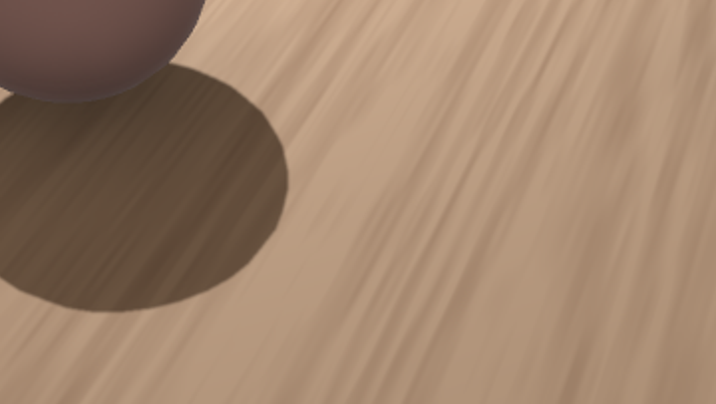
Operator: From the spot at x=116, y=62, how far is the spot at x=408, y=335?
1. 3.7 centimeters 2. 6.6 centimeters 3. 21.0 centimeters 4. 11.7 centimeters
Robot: 4.
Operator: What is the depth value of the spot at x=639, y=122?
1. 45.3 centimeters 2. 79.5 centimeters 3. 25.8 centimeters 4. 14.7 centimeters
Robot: 1.
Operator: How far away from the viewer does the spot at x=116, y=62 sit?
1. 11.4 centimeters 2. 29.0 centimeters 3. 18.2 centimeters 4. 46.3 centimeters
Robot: 4.
